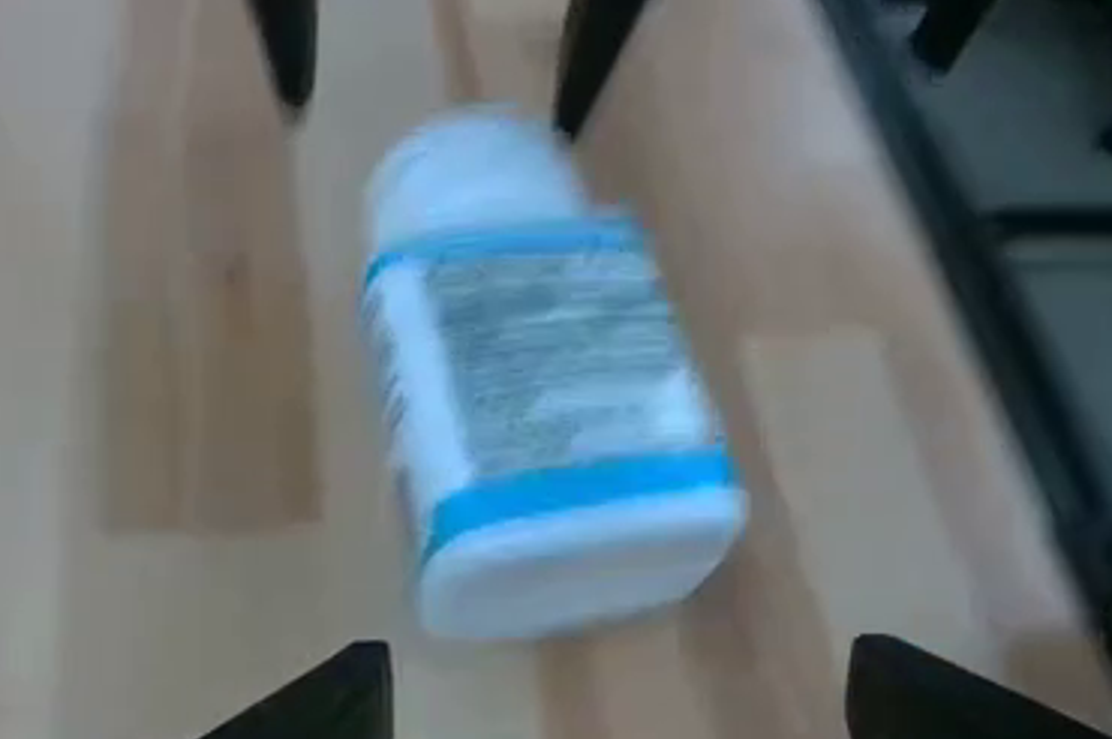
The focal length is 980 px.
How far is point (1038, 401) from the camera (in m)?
0.208
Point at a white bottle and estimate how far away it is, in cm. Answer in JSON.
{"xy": [572, 491], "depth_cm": 13.6}
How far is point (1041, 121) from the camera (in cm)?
147.8
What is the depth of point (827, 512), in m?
0.187
